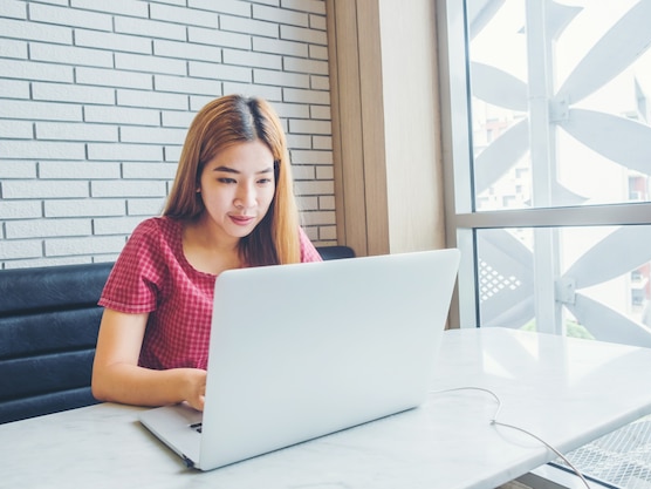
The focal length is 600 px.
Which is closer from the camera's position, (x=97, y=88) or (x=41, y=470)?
(x=41, y=470)

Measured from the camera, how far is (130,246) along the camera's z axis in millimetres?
1412

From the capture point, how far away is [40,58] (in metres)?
2.15

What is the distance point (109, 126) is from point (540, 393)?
1855 mm

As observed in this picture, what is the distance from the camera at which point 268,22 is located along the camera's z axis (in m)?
2.67

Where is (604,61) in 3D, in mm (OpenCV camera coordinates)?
(994, -650, 2122)

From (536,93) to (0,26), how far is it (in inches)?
77.8

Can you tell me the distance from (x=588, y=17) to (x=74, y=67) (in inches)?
74.5

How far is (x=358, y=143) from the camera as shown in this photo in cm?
271

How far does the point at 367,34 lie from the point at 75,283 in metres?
1.57

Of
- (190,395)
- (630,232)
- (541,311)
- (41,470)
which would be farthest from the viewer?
(541,311)

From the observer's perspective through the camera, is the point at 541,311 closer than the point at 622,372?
No

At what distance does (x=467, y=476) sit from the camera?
740 millimetres

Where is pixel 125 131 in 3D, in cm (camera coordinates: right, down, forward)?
(-76, -43, 232)

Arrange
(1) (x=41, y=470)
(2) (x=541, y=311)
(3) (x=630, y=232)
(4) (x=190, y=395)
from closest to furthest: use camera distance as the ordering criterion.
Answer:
(1) (x=41, y=470), (4) (x=190, y=395), (3) (x=630, y=232), (2) (x=541, y=311)

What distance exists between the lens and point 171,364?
143cm

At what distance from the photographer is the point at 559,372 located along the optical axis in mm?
1185

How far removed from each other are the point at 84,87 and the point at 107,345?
132 centimetres

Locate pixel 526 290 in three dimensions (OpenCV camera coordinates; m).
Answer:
(0.84, 0.19, 2.51)

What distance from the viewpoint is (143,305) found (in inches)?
52.7

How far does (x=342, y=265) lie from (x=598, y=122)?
173 centimetres

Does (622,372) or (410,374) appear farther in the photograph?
(622,372)

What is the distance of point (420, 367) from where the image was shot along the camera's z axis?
0.98 metres
